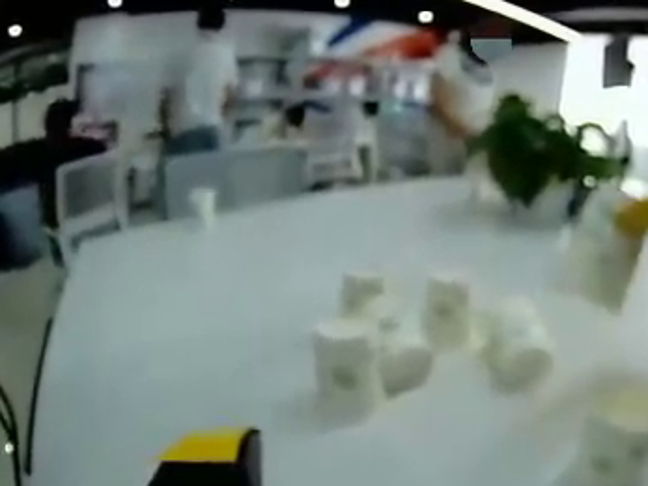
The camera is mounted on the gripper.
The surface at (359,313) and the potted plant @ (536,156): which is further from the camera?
the potted plant @ (536,156)
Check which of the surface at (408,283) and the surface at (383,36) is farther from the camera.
the surface at (383,36)
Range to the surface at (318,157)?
about 121.8 inches
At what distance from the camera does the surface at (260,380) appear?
about 16.1 inches
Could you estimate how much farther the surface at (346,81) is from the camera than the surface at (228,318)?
about 181.9 inches
